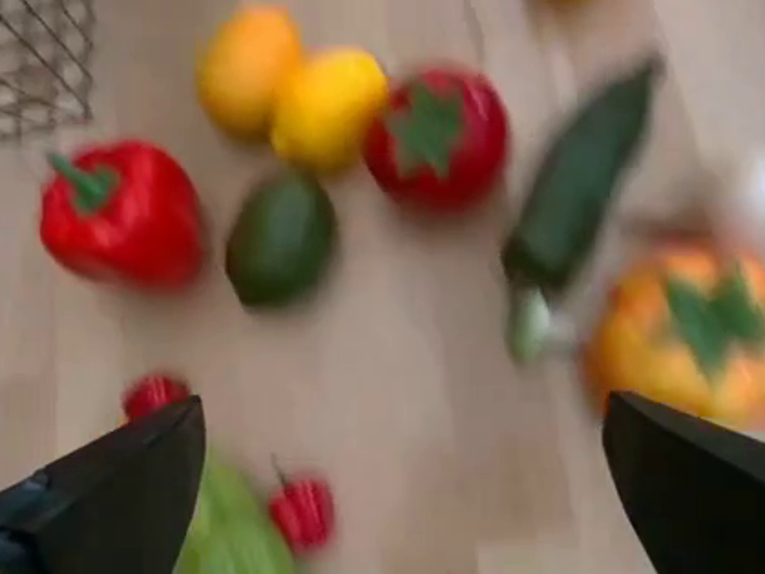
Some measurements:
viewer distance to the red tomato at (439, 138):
26.9 cm.
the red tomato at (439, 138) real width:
6.2 cm.
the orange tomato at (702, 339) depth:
22.2 cm.
